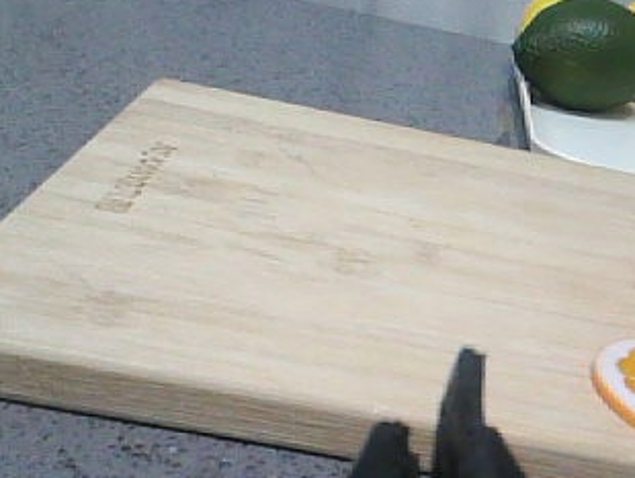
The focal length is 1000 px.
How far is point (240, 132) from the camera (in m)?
0.417
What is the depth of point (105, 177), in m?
0.347
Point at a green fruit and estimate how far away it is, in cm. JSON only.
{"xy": [586, 52], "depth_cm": 58.1}
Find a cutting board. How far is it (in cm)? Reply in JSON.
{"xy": [244, 267], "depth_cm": 30.8}
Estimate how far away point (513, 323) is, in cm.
31.1
